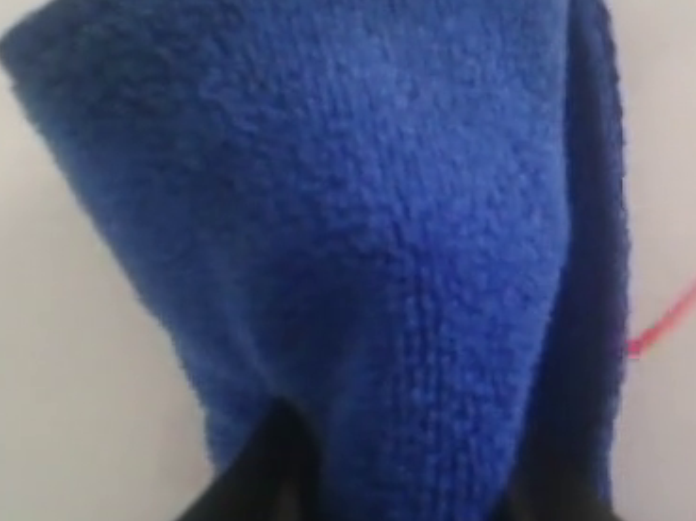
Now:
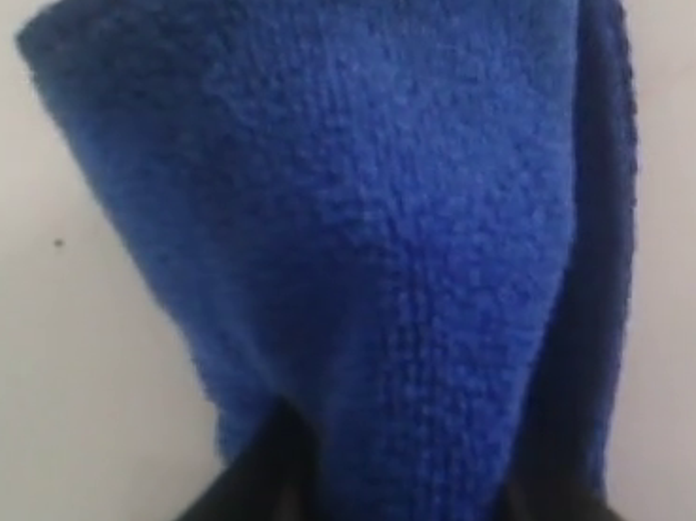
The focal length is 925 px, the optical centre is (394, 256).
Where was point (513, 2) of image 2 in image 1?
moved
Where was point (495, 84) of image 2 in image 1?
moved
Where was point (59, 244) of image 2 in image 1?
hidden
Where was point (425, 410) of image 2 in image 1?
moved
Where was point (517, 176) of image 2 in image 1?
moved
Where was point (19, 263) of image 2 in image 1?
hidden
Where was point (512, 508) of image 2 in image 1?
on the gripper
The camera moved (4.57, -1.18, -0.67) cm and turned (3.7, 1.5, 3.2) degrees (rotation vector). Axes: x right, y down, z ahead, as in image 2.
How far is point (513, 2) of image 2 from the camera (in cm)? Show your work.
Match in image 1: it moved, so can't triangulate
Depth by eye ≈ 9.6 cm
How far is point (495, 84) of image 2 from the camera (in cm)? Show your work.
Match in image 1: it moved, so can't triangulate
Depth by eye ≈ 9.5 cm
